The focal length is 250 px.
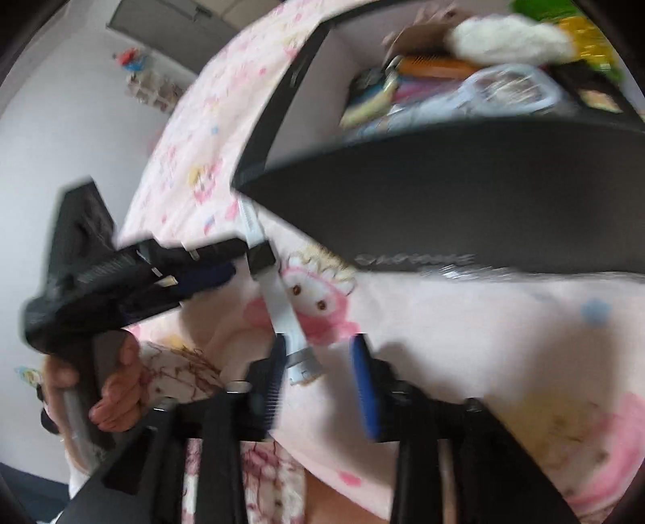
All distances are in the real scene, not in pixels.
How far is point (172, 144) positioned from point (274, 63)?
0.51m

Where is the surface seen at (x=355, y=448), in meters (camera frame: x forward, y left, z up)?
(0.116, -0.020, -0.099)

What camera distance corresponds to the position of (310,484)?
124mm

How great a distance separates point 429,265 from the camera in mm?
132

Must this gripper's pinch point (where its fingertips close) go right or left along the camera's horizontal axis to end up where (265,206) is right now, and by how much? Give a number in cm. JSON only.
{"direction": "left", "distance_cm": 2.8}

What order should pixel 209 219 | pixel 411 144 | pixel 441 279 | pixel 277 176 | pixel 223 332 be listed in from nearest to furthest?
pixel 411 144
pixel 277 176
pixel 441 279
pixel 223 332
pixel 209 219

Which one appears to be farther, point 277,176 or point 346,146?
point 277,176

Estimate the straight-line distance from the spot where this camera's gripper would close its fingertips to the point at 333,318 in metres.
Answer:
0.04

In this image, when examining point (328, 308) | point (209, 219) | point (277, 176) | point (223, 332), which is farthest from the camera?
point (209, 219)

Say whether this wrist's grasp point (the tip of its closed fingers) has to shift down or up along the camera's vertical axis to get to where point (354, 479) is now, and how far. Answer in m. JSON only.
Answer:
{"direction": "down", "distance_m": 0.084}

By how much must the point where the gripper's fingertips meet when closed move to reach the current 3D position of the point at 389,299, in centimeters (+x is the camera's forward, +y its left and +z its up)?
(1.8, -4.2, 2.2)

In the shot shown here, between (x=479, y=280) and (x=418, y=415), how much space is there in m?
0.09

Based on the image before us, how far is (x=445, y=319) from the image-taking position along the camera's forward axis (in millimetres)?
125

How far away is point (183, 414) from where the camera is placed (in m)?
0.07

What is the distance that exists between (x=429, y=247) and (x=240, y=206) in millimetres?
227

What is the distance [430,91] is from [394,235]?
0.13 m

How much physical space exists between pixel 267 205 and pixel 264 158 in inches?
1.14

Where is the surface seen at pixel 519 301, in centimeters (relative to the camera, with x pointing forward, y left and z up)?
(10.3, -10.9, -1.4)

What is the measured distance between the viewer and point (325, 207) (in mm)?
111

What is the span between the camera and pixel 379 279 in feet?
0.51

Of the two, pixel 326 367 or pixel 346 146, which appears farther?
pixel 326 367

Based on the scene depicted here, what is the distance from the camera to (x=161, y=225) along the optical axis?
1.423ft

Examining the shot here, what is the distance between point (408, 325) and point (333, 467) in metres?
0.10

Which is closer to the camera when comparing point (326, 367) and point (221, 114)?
point (326, 367)

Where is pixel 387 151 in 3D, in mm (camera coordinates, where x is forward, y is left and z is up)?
(72, -22, 40)

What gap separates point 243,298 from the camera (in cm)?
21.0

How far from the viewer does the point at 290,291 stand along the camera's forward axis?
18.4 cm
